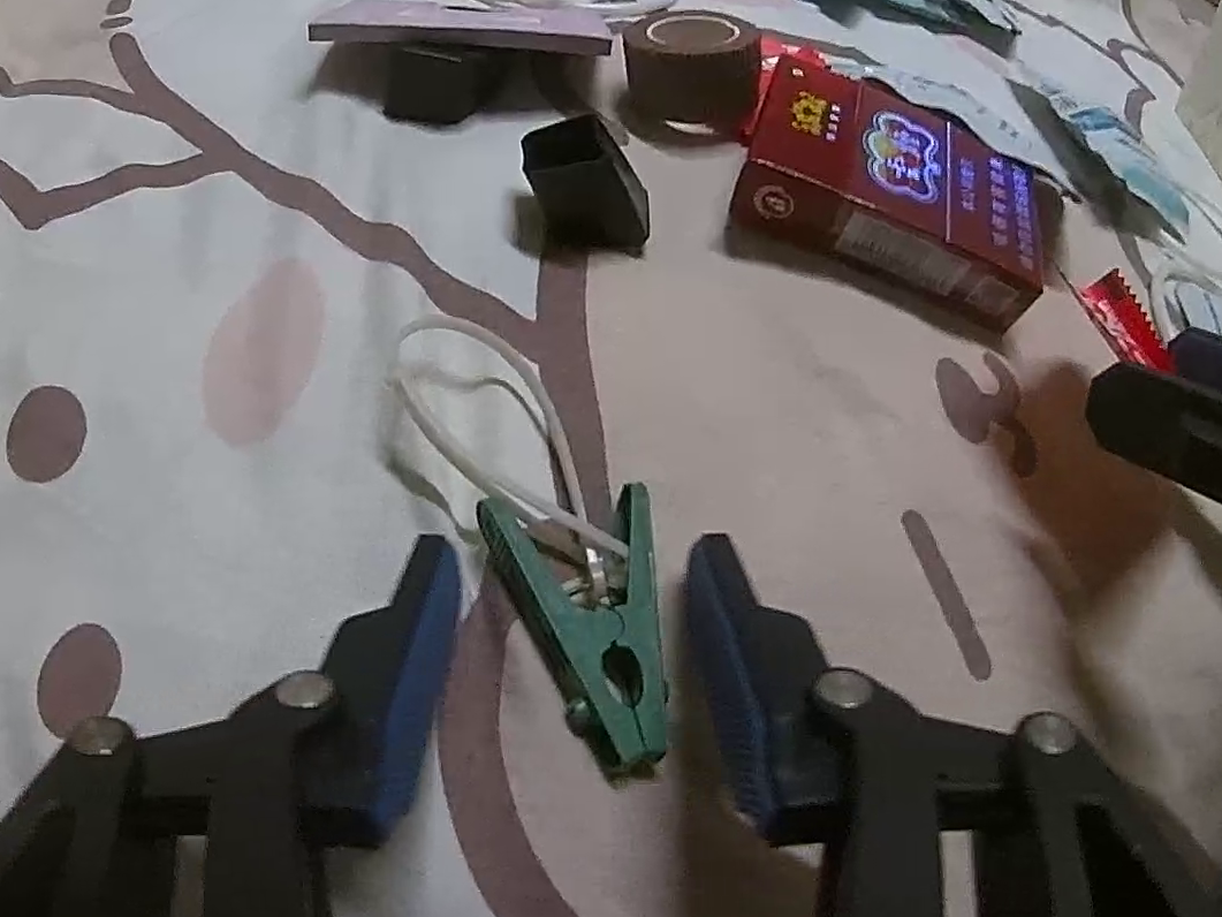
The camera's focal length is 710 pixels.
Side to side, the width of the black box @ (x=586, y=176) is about 2.5 cm.
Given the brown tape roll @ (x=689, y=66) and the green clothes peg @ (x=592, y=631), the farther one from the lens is the brown tape roll.
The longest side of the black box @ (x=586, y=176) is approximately 3.6 cm.
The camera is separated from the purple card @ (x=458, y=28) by 19.1 cm.
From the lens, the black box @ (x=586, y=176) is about 16.2 cm away.
